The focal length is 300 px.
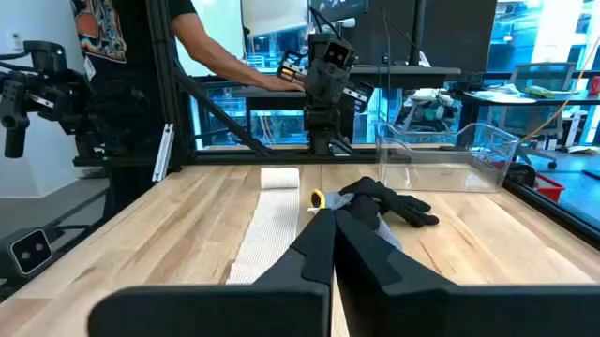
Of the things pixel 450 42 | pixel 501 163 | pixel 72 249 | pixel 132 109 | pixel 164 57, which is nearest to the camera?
pixel 72 249

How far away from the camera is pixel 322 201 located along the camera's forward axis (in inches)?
17.70

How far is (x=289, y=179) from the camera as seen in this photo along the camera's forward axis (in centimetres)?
60.9

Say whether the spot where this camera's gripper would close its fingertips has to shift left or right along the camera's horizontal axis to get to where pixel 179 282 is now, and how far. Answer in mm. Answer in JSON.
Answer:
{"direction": "left", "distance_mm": 159}

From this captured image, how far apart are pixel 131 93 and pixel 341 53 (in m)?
0.538

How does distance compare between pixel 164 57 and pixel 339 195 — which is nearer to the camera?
pixel 339 195

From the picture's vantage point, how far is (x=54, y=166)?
8.433ft

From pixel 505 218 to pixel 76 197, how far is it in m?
2.952

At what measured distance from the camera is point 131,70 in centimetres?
76.0

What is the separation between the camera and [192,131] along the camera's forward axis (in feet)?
2.590

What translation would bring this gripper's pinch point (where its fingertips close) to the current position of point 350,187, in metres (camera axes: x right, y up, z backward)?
(0.062, -0.010, -0.375)

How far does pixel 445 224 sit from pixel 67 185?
3.221m

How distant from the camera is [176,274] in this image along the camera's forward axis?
37.3 centimetres

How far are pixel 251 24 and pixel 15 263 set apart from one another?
3073 millimetres

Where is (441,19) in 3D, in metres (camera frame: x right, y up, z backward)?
(0.817, 0.902, -1.804)

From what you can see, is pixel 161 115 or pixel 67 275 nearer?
pixel 67 275

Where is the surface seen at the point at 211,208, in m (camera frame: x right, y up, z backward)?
(-0.167, -0.069, -0.546)

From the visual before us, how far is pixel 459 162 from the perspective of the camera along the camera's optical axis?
57.2 centimetres

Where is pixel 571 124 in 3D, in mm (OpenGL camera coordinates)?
(2842, 488, -3206)

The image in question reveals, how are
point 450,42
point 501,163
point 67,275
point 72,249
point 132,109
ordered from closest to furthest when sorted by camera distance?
point 67,275 < point 72,249 < point 501,163 < point 132,109 < point 450,42

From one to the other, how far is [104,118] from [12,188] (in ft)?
8.040

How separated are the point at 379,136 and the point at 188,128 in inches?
18.71

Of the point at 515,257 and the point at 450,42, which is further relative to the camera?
the point at 450,42

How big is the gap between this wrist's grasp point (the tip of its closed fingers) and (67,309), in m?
0.364

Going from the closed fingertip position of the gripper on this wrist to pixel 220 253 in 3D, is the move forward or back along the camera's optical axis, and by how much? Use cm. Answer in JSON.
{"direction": "forward", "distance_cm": 30.6}

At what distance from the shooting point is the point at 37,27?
2.341 m

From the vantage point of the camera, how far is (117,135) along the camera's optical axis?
0.796 m
